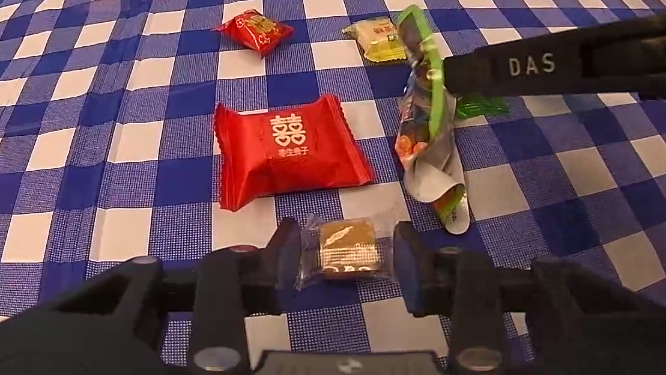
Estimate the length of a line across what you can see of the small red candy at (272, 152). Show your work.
True span ≈ 6.1 cm
Edge pixels: (222, 158), (357, 144)
Apparent span = √((357 - 222)² + (158 - 144)²) = 136 px
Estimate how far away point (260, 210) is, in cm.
18.9
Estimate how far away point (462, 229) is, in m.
0.180
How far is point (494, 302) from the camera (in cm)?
7.6
